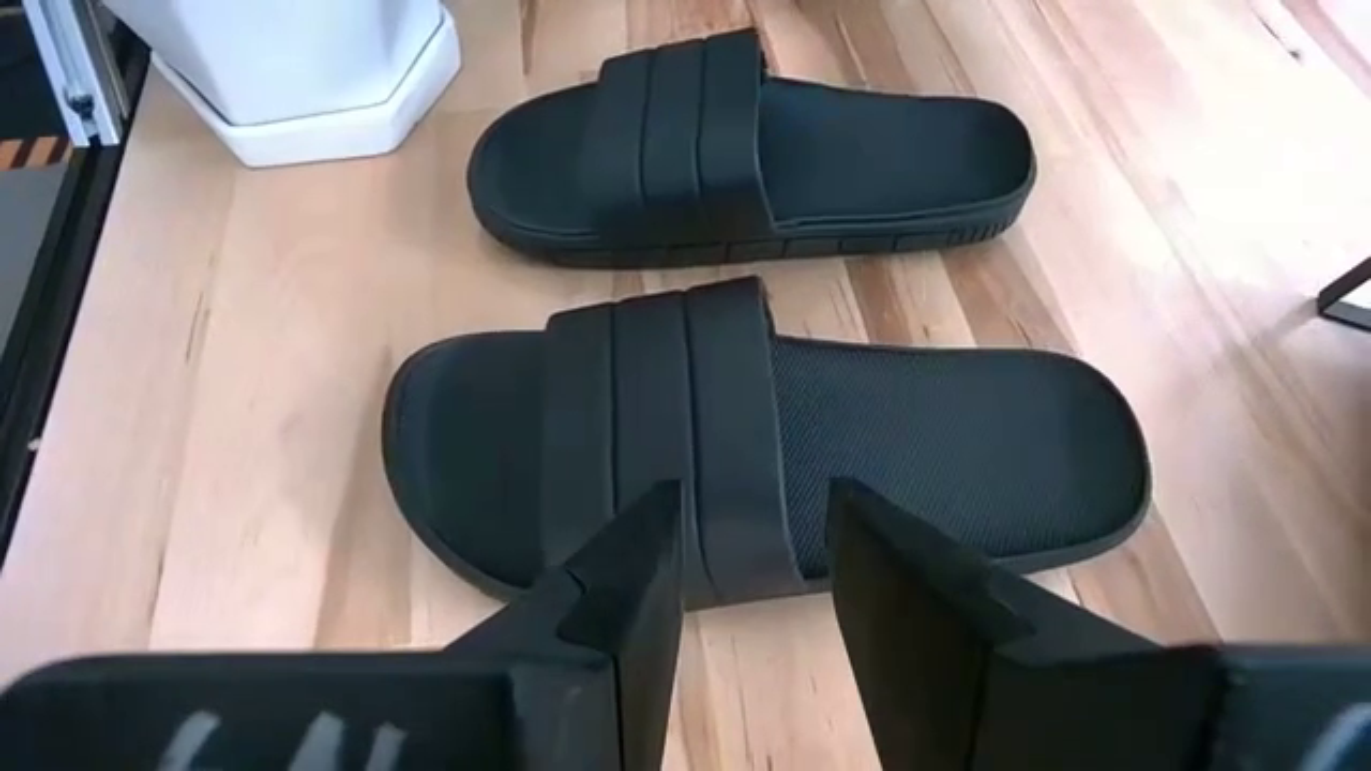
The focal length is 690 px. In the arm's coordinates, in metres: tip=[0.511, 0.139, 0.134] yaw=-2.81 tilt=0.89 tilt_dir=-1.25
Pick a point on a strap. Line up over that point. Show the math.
Strap: at (686, 407)
Spot straight below the gripper: (729, 655)
Error right in the picture ≈ -0.014 m
Error up in the picture ≈ 0.057 m
Picture right, in the arm's axes = (cos(yaw), sin(yaw)) = (cos(-2.81), sin(-2.81)) = (-0.946, -0.326)
Picture up, in the arm's axes = (-sin(yaw), cos(yaw)) = (0.326, -0.946)
Move = error right * picture right + error up * picture up = -0.014 * (-0.946, -0.326) + 0.057 * (0.326, -0.946) = (0.032, -0.049) m
Goal = tip + move = (0.511, 0.139) + (0.032, -0.049) = (0.543, 0.090) m
Distance to move = sqrt(0.032^2 + (-0.049)^2) = 0.059 m
Lined up before the move (within 0.02 m)? 0.059 >= 0.02, so no
